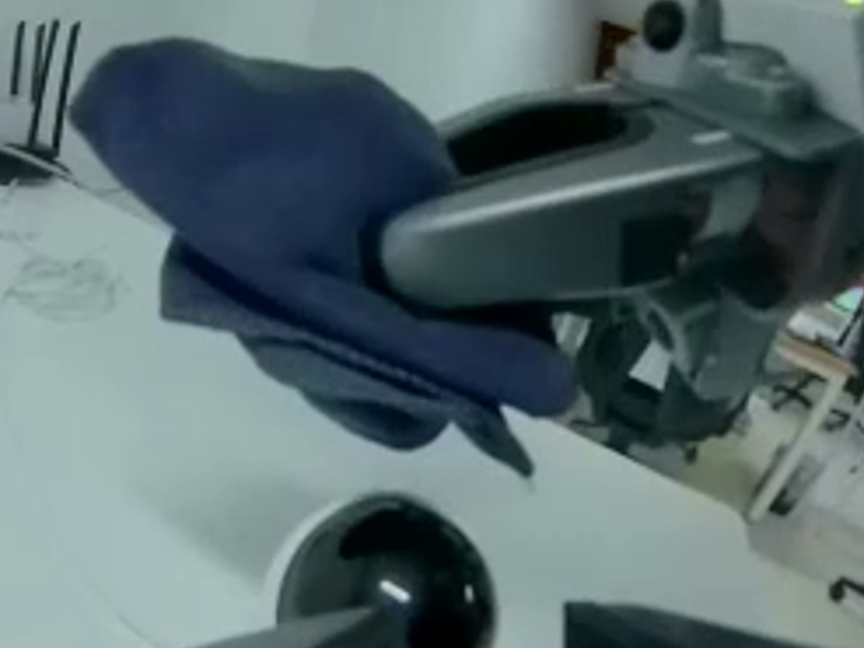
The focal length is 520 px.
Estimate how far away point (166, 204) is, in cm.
10.1
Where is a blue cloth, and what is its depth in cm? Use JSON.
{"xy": [274, 166], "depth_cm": 10.3}
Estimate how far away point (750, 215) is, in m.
0.131
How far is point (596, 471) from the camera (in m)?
0.414
